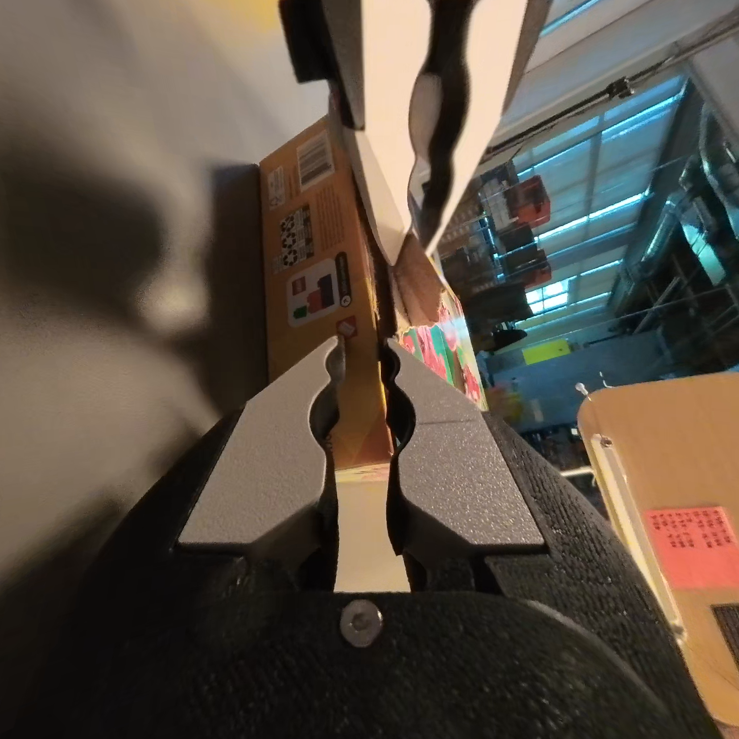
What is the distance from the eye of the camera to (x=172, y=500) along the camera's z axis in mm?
71

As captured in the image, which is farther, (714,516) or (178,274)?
(714,516)

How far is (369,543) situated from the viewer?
211 mm

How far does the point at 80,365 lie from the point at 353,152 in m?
0.12

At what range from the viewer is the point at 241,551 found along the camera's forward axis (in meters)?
0.06

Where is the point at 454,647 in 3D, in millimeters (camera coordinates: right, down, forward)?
(11, 37, 47)

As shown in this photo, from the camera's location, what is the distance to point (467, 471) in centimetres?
7.8

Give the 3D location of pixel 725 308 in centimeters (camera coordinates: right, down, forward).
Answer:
(380.2, -64.8, 391.5)

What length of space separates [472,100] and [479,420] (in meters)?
0.13

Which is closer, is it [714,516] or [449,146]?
[449,146]

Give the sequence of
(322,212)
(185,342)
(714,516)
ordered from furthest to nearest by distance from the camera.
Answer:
(714,516)
(322,212)
(185,342)

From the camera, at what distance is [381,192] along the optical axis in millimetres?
147

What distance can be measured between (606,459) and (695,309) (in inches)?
212.01

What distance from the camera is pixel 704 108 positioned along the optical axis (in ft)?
9.84

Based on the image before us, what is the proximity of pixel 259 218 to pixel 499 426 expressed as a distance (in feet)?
0.59

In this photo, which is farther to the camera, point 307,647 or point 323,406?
point 323,406

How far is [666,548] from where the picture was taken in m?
0.40

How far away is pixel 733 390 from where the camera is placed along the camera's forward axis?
1.503ft

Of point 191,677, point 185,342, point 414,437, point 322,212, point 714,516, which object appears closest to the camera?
point 191,677

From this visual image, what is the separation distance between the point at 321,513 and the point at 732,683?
0.52 metres

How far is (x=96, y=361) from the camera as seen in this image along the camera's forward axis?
0.345ft

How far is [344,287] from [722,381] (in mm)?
553

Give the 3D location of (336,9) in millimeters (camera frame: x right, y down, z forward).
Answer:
(-10, -103, 104)
